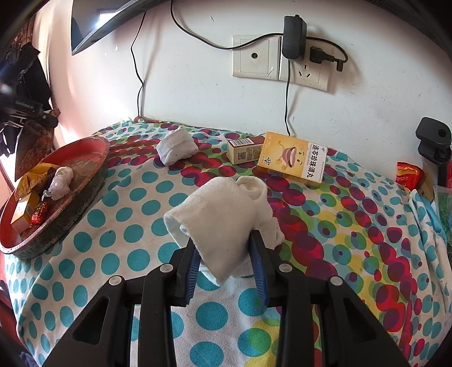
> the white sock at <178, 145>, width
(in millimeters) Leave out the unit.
60
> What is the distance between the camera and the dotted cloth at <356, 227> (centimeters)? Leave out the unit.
17.2
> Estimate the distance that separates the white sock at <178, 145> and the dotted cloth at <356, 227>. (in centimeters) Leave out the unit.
27.8
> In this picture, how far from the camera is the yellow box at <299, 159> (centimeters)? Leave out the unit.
21.0
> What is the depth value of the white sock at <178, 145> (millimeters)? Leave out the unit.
254
